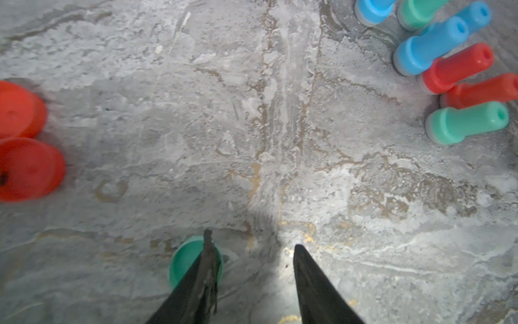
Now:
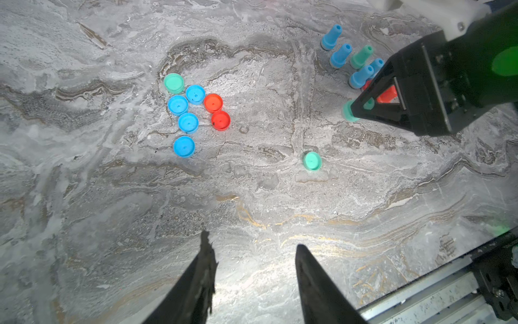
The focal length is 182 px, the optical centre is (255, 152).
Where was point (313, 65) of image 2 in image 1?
[317, 15]
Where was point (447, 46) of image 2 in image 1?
moved
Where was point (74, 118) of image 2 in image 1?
out of view
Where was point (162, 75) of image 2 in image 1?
out of view
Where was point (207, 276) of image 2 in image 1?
on the gripper
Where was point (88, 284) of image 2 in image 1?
out of view
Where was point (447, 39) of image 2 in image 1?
moved
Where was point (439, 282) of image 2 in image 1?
out of view
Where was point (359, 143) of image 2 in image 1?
[408, 206]
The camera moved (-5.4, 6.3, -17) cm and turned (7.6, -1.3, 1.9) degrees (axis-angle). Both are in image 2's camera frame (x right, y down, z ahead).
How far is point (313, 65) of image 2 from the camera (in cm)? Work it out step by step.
Match in image 1: (317, 15)
Lens distortion: small, but non-square pixels can throw off triangulation
Depth: about 31.6 cm
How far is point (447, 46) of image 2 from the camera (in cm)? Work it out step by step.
Match in image 1: it moved, so can't triangulate
Depth: about 12.6 cm
